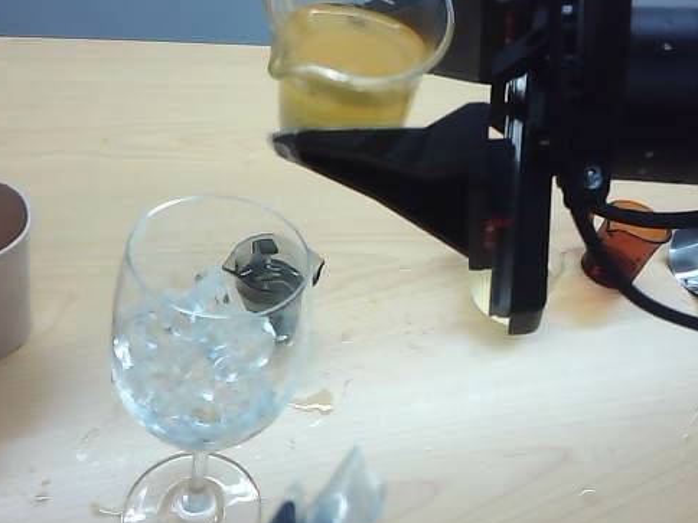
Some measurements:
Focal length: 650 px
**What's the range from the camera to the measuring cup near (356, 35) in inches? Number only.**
8.7

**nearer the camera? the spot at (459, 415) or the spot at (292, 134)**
spot at (292, 134)

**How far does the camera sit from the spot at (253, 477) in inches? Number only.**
15.3

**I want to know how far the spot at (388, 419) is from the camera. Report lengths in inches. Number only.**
17.3

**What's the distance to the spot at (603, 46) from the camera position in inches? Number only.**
7.0

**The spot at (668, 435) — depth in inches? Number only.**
18.8

